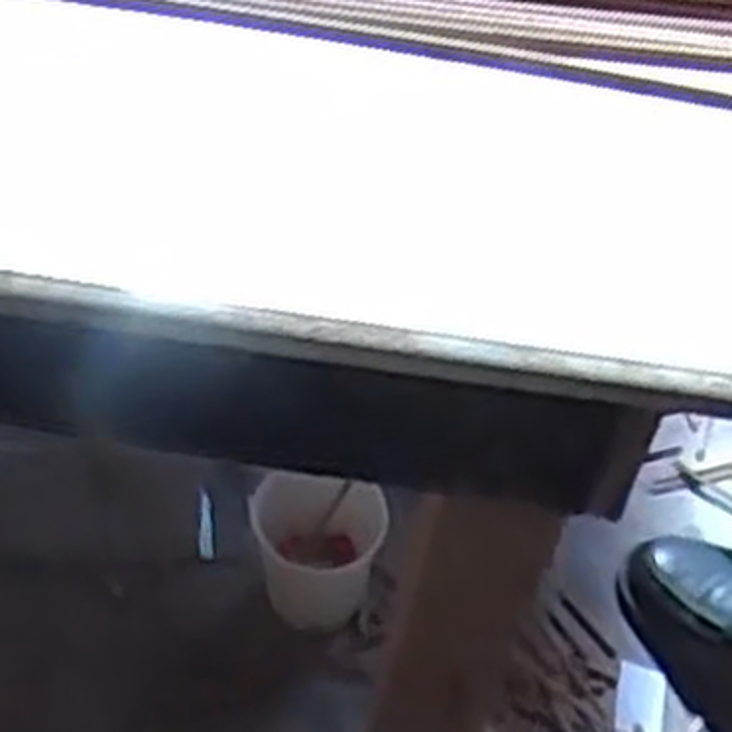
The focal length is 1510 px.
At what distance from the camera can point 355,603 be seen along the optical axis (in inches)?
33.70

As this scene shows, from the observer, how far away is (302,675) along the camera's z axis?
840 mm

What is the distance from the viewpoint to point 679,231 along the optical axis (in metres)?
0.726

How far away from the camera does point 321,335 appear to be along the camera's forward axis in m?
0.420

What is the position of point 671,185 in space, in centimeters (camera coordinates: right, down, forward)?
(14.2, -8.4, 70.5)

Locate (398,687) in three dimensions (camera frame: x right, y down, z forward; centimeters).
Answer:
(1.2, 12.6, 61.4)

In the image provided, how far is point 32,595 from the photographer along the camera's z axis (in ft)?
2.825

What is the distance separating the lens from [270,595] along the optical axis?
2.802ft

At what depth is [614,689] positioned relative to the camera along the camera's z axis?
2.799 feet

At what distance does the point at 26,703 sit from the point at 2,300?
0.443 m

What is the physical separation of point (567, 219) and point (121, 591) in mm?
354

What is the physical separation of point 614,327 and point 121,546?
32.3cm

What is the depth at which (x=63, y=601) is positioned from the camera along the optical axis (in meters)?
0.862

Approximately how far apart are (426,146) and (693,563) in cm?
35.1

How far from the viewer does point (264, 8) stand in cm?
51.5

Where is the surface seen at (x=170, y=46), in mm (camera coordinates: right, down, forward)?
(-70, -114, 528)
